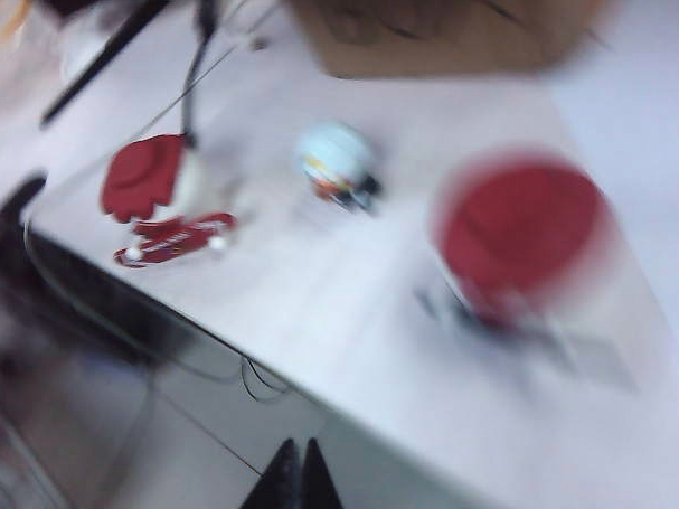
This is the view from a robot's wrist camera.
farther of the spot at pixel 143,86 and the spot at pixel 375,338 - the spot at pixel 143,86
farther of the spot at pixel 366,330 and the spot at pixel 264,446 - the spot at pixel 264,446
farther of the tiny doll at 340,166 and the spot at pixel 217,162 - the spot at pixel 217,162
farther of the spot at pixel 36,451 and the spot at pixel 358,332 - the spot at pixel 36,451
